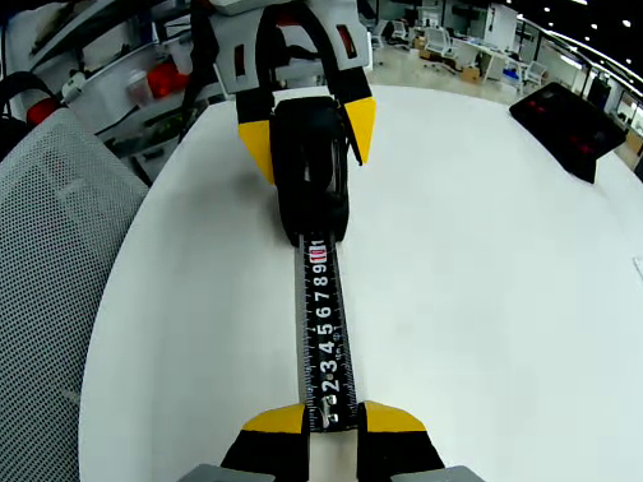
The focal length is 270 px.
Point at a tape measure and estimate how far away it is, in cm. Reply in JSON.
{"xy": [327, 355], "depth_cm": 13.1}
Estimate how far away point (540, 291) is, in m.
0.162
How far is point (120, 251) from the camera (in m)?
0.195
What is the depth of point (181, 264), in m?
0.184
